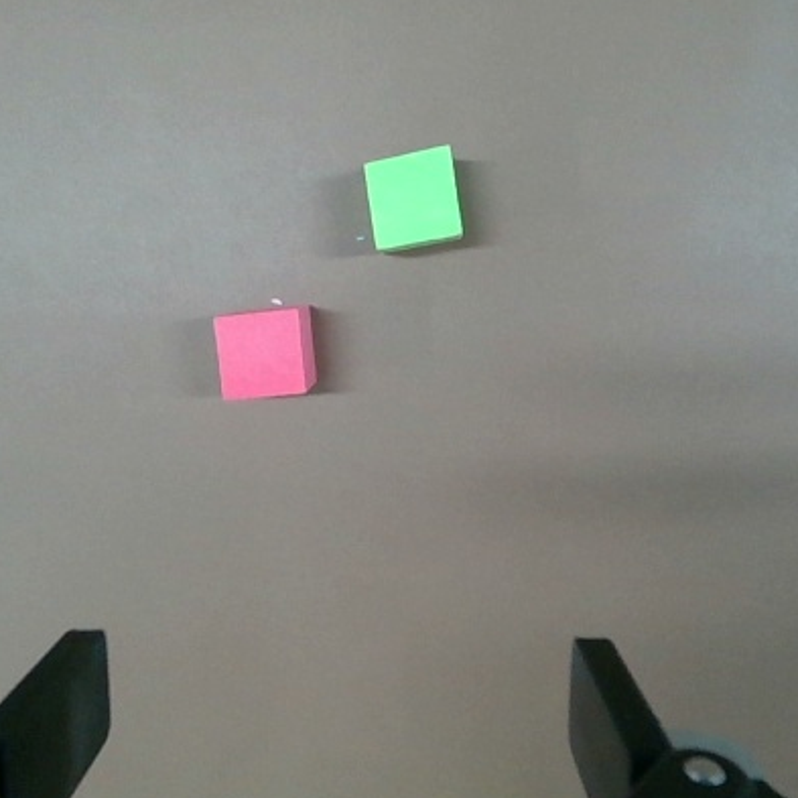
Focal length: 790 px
**Question:** Compared to 40 mm, is the green block near <409, 187> wider?
Options: Yes | No
**Answer:** Yes

**Question:** Report the depth value at the green block near <409, 187>.
Options: 291 mm | 160 mm | 88 mm | 531 mm
**Answer:** 531 mm

